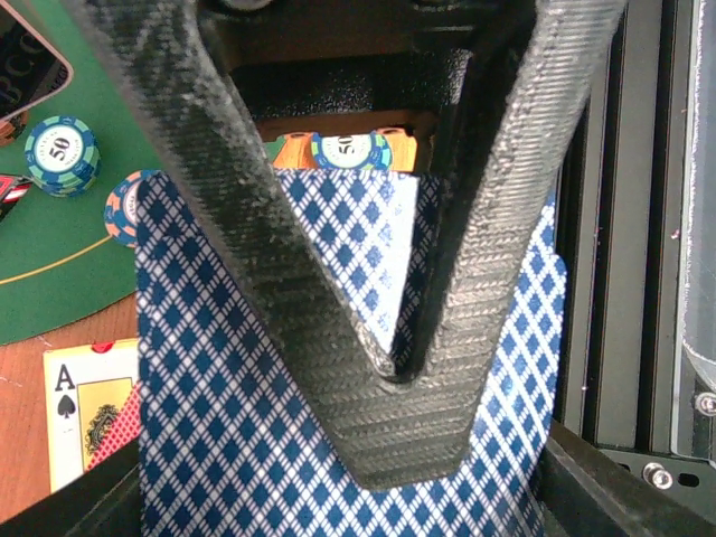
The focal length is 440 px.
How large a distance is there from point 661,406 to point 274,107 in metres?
0.264

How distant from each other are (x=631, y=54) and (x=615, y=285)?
0.143 meters

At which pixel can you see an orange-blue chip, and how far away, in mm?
(121,208), 244 mm

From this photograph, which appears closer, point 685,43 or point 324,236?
point 324,236

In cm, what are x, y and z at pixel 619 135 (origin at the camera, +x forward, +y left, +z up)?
(25.8, -15.8, 8.0)

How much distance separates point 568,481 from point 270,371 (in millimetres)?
48

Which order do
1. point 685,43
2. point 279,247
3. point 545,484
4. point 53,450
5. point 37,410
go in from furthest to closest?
point 685,43, point 37,410, point 53,450, point 545,484, point 279,247

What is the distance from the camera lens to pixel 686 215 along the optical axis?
0.819ft

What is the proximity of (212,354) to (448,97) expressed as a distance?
0.198 ft

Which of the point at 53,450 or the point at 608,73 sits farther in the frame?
the point at 608,73

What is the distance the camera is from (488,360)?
58mm

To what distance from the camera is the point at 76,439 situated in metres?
0.219

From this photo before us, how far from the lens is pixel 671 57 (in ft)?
0.861

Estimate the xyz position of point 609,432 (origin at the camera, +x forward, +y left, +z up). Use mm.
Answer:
(236, -139, -88)

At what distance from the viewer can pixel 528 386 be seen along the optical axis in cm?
6.9

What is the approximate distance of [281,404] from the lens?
0.062 m

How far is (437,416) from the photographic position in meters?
0.058

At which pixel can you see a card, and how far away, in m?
[386, 257], 0.063 m

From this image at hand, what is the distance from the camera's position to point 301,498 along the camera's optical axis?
2.47 inches
